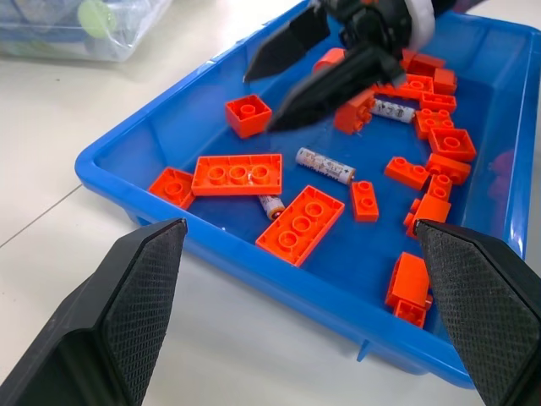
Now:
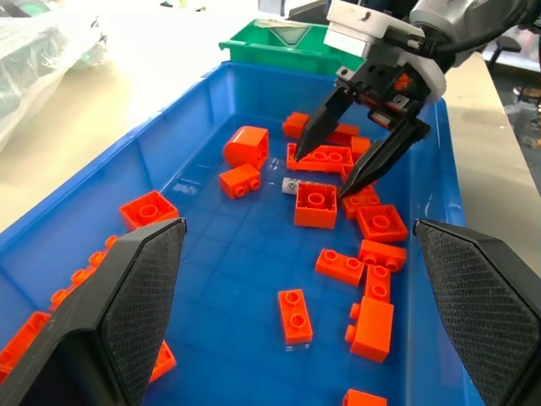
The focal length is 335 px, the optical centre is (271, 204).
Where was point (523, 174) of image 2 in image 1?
out of view
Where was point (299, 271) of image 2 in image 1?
[371, 171]
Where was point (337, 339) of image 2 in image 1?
[397, 223]
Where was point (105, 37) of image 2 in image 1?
out of view
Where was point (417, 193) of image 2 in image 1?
[492, 122]
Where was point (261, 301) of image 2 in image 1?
[337, 188]
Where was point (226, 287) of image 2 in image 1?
[309, 174]
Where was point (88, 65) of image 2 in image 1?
out of view
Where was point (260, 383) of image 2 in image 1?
[332, 241]
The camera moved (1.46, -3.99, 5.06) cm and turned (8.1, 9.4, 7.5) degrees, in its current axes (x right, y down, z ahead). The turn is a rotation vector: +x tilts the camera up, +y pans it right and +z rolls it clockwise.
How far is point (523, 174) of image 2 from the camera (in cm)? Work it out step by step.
In image 1: out of view, so can't triangulate
Estimated depth ≈ 33.8 cm
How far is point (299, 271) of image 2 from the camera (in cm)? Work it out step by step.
In image 1: (371, 171)
Lens distortion: small
Without the rotation = (371, 171) rotated by (-8.1, -9.4, -7.5) degrees = (311, 210)
Parallax in y = 210 − 271 = -61 px
Pixels from centre = 210 − 204 = 6 px
Depth = (focal length × move down − pixels from centre × move ahead) / parallax = (335 × (-3.99) − 6 × 5.06) / (-61) = (-1336.65 − 30.36) / (-61) = -1367.01 / (-61) = 22.4 cm
